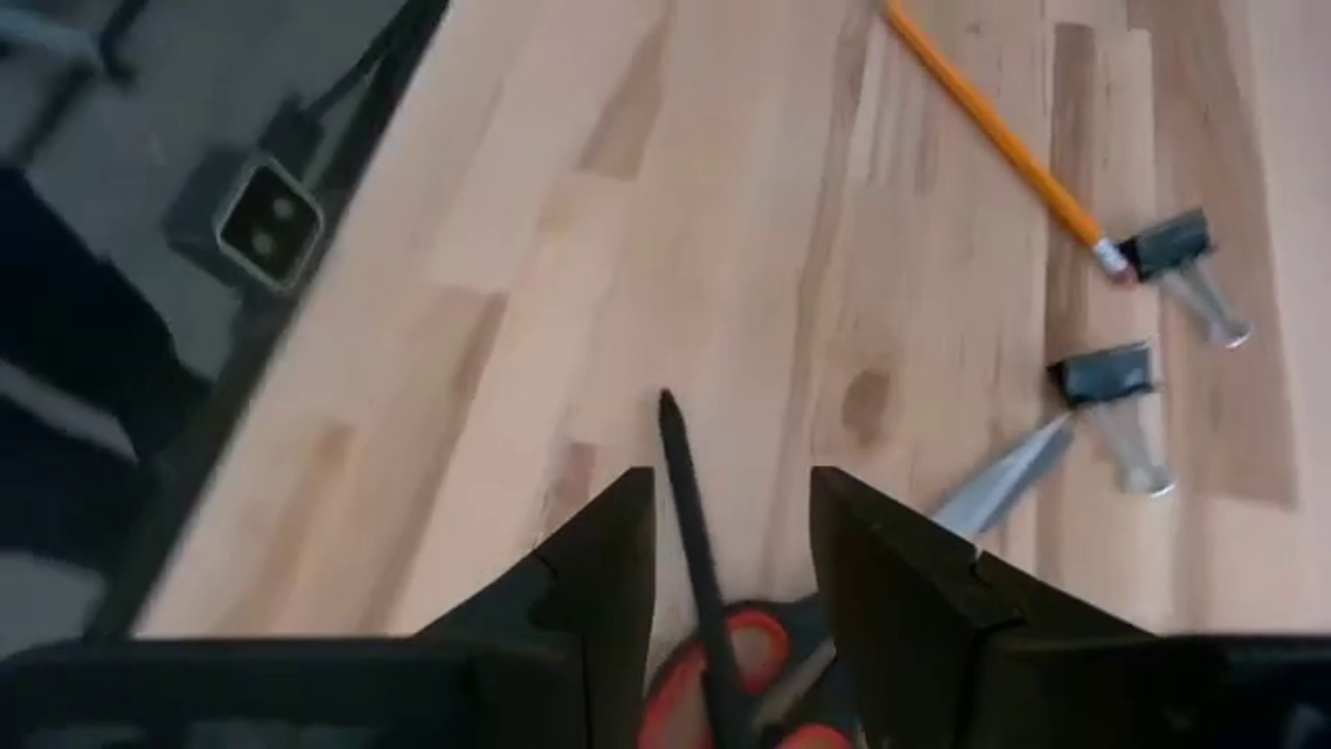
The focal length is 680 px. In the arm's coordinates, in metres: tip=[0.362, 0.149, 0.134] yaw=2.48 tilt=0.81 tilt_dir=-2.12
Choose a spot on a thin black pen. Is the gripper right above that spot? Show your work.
Thin black pen: at (691, 546)
Where the gripper would land: (755, 597)
Error right in the picture ≈ -0.021 m
Error up in the picture ≈ 0.018 m
Picture right, in the arm's axes = (cos(yaw), sin(yaw)) = (cos(2.48), sin(2.48)) = (-0.789, 0.614)
Picture up, in the arm's axes = (-sin(yaw), cos(yaw)) = (-0.614, -0.789)
Move = error right × picture right + error up × picture up = -0.021 × (-0.789, 0.614) + 0.018 × (-0.614, -0.789) = (0.006, -0.027) m
Target = tip + move = (0.362, 0.149) + (0.006, -0.027) = (0.368, 0.122) m
Length of the move = √(0.006² + (-0.027)²) = 0.028 m
Lined up (within 0.02 m)? 0.028 ≥ 0.02, so no
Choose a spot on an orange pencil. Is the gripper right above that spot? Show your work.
Orange pencil: at (995, 136)
Where the gripper would land: (755, 597)
Error right in the picture ≈ 0.117 m
Error up in the picture ≈ 0.196 m
Picture right, in the arm's axes = (cos(yaw), sin(yaw)) = (cos(2.48), sin(2.48)) = (-0.789, 0.614)
Picture up, in the arm's axes = (-sin(yaw), cos(yaw)) = (-0.614, -0.789)
Move = error right × picture right + error up × picture up = 0.117 × (-0.789, 0.614) + 0.196 × (-0.614, -0.789) = (-0.213, -0.083) m
Target = tip + move = (0.362, 0.149) + (-0.213, -0.083) = (0.149, 0.066) m
Length of the move = √((-0.213)² + (-0.083)²) = 0.229 m
Lined up (within 0.02 m)? 0.229 ≥ 0.02, so no
